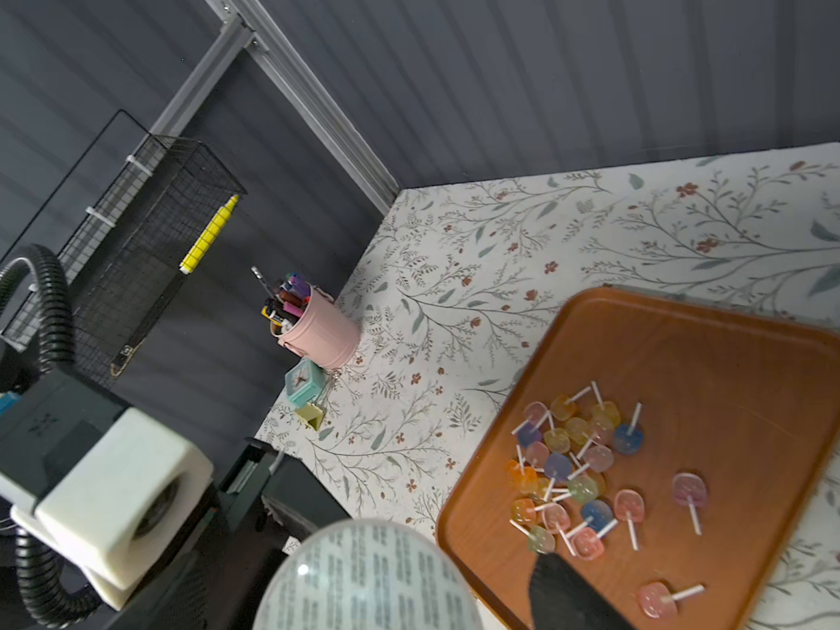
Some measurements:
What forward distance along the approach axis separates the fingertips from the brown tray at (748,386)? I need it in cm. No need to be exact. Around 20 centimeters
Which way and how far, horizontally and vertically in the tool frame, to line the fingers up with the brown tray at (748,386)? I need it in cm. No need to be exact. 29 centimeters right, 7 centimeters down
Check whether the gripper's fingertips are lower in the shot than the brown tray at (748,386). Yes
